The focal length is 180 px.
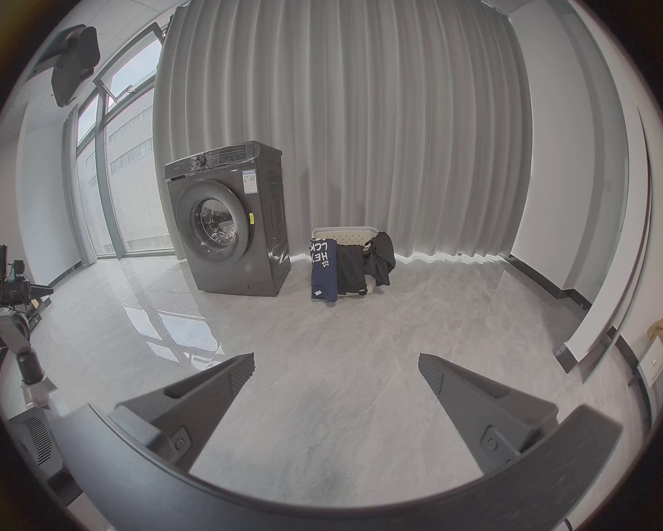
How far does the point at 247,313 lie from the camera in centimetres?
92.6

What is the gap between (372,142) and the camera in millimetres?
1091

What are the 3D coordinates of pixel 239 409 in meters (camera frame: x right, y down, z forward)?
(-0.320, 0.501, 0.477)

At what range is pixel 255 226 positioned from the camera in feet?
2.78

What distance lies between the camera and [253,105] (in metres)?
0.94

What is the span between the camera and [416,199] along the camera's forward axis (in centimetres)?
126.7

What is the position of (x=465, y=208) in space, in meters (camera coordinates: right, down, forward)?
(1.127, -0.479, 1.273)

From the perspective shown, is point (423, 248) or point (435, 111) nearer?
point (435, 111)

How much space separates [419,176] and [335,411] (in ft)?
4.84

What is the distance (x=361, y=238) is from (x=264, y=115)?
1126 millimetres

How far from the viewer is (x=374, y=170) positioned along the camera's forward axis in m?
1.20

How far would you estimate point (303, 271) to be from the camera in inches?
53.04

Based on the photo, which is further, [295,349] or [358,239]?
[358,239]

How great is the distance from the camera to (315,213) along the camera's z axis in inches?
53.62

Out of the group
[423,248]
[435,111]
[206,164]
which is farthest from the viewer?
[423,248]

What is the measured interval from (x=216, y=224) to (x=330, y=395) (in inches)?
41.11

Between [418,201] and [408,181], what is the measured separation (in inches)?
6.74

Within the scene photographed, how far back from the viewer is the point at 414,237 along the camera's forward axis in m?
1.41

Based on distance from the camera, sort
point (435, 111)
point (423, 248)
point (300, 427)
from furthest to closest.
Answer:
point (423, 248), point (435, 111), point (300, 427)

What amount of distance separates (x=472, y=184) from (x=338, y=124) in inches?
45.33

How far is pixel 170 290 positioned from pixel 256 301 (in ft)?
2.61

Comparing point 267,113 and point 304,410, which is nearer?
point 304,410

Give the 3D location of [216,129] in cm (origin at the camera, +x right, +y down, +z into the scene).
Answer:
(-88.9, -104.7, 103.6)
